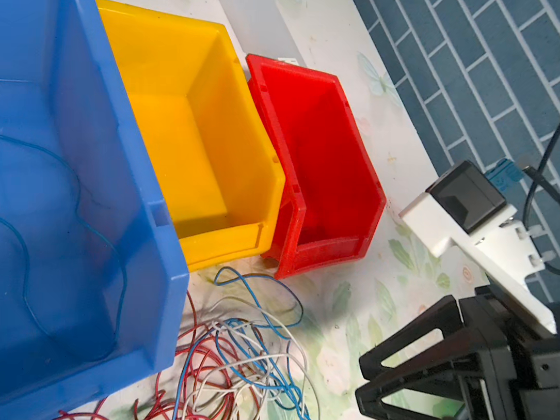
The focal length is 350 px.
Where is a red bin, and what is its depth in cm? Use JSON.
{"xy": [332, 204], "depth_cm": 37.6}
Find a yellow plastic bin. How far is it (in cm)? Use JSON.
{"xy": [215, 161], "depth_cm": 32.4}
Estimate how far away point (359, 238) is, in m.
0.349
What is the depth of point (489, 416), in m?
0.167
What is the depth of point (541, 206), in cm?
53.6
